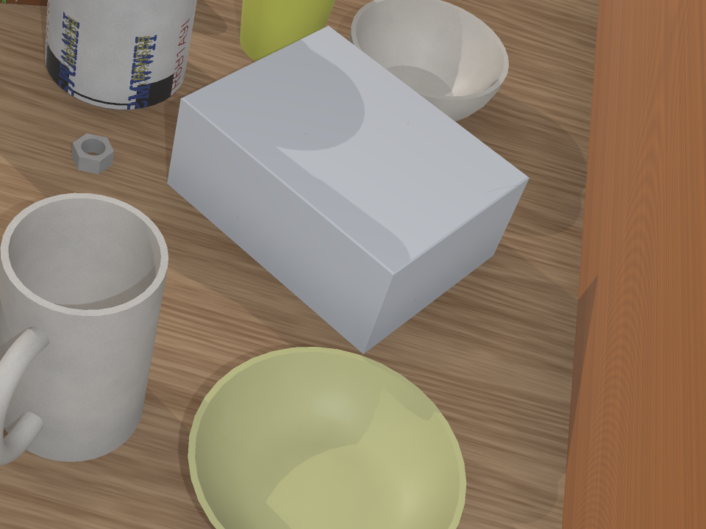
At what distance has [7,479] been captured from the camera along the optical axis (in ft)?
1.722

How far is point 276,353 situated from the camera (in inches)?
22.25

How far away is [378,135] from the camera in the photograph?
2.076 feet

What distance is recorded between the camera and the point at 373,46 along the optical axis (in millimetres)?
761

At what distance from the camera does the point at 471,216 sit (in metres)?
0.608

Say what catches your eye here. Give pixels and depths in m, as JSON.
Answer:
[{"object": "mug", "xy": [74, 347], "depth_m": 0.477}, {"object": "box", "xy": [343, 183], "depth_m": 0.603}]

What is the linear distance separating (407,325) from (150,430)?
151 mm

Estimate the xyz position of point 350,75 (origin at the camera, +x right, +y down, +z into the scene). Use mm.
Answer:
(-1, -103, 661)

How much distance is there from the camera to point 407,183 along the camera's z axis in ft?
2.013

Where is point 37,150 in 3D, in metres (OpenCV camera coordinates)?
(-0.171, -0.061, 0.658)

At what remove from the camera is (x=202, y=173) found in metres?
0.636

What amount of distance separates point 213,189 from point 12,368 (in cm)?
20.2

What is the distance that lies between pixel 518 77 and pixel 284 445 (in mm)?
345

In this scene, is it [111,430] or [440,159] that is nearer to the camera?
[111,430]

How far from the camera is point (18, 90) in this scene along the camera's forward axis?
686 millimetres

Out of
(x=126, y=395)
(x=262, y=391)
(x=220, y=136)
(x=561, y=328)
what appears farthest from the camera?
(x=561, y=328)

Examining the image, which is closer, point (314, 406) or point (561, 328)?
point (314, 406)

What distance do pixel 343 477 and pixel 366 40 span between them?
0.307 metres
